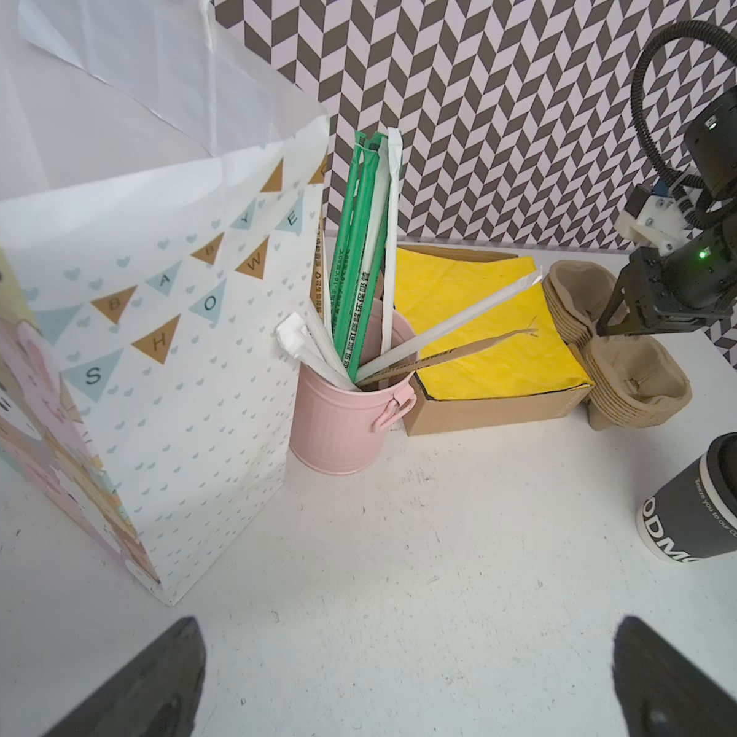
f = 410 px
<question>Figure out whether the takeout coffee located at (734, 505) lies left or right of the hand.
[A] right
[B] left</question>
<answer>A</answer>
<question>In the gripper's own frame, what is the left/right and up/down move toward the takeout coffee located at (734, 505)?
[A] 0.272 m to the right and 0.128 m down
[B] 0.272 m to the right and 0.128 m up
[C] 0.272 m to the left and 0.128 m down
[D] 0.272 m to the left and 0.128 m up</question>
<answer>A</answer>
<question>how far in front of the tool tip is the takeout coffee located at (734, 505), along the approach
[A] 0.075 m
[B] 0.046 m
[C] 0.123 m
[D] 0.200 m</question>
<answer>D</answer>
